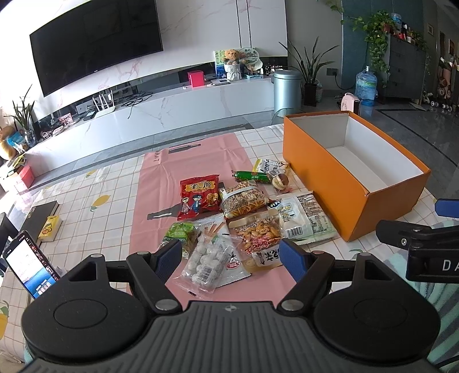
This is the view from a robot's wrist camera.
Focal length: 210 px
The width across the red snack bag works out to 7.6 centimeters.
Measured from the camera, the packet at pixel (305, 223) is 34.1 centimeters away.
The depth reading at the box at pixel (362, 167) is 48.2 centimeters.
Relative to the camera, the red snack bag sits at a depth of 42.6 centimeters.
